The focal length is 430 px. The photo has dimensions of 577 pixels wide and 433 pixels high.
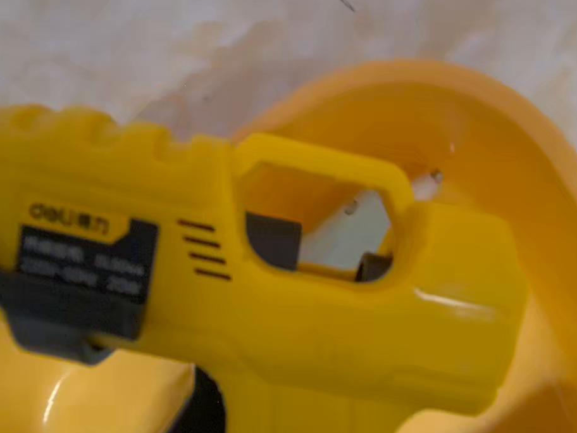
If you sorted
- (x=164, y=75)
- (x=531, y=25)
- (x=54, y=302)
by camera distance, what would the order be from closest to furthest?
(x=54, y=302)
(x=531, y=25)
(x=164, y=75)

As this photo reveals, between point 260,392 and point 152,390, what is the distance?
14.6 centimetres

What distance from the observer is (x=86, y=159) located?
0.218ft

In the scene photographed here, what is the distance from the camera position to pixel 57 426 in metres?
0.20

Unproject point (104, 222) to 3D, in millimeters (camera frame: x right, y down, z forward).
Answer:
(-28, 1, 66)

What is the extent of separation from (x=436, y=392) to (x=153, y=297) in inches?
1.90

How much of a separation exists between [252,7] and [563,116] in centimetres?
13.5

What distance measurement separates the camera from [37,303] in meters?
0.07

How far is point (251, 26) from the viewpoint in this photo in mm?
202

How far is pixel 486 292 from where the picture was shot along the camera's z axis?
0.07 meters

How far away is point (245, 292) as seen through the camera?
6.7 cm

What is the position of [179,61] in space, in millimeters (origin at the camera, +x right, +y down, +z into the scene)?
(-50, -66, 210)

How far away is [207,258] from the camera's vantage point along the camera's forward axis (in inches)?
2.63

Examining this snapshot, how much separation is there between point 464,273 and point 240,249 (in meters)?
0.04

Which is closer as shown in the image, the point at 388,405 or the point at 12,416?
the point at 388,405

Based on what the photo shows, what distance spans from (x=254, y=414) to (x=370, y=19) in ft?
0.54

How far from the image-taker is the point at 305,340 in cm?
6.7

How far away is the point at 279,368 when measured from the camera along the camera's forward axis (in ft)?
0.22

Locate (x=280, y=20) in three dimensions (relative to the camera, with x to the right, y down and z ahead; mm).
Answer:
(-3, -79, 199)

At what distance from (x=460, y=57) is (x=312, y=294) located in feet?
0.47

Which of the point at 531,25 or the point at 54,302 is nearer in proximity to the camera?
the point at 54,302

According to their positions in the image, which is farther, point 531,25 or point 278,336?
point 531,25

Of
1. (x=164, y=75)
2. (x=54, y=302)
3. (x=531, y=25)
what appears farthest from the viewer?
(x=164, y=75)
